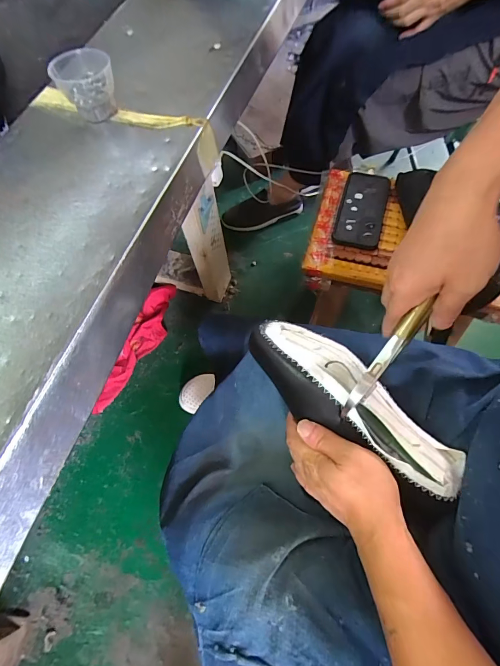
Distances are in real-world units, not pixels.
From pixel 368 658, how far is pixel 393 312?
0.297 metres

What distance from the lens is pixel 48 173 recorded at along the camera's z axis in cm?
37.0

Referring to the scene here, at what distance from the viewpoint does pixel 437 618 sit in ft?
0.813

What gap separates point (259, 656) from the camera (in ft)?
1.135

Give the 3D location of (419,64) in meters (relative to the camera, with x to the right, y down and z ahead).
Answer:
(0.338, -0.535, 0.677)

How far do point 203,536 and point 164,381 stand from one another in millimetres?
649

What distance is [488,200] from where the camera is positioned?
23.8cm

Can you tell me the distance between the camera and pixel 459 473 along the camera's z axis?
34.8 centimetres

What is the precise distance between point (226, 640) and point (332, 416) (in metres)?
0.253

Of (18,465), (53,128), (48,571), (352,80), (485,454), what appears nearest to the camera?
(18,465)

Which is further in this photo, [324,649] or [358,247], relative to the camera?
[358,247]

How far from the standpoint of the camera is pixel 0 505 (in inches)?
10.28

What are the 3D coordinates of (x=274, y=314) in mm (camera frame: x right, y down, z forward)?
(81, -62, 1122)

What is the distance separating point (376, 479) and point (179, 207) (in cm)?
33.2

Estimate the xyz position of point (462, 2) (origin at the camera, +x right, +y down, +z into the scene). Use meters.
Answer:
(0.413, -0.644, 0.657)

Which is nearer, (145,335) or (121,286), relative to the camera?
(121,286)

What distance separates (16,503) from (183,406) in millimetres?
685

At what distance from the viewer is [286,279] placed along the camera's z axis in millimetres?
1162

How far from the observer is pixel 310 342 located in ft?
1.271

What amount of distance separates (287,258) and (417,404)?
0.866 m

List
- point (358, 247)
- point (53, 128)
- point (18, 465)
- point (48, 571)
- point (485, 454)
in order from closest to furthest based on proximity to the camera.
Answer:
point (18, 465), point (485, 454), point (53, 128), point (358, 247), point (48, 571)

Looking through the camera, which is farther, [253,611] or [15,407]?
[253,611]

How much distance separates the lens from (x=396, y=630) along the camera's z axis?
25.4 centimetres
